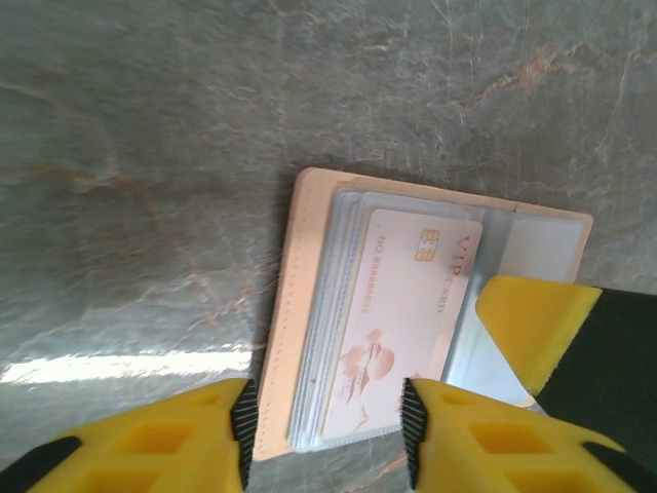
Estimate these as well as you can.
The depth of pixel (433,165) is 148mm.
Straight-line distance, pixel (372,331) to the whitish credit card at (400,319): 13mm.
The whitish credit card at (400,319) lies at roughly 149mm from the camera.
Pixel (592,341) has a depth from the camera of 107mm.
The range from the camera to pixel (106,126) is 99mm.
